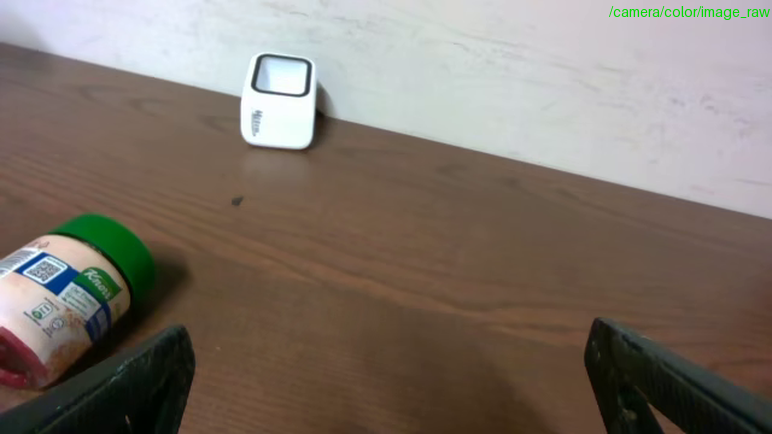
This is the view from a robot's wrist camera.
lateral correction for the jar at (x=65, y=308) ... Left.
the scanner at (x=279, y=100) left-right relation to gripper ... Left.
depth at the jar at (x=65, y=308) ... 20.1 cm.
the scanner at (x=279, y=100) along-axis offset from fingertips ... 40.9 cm.
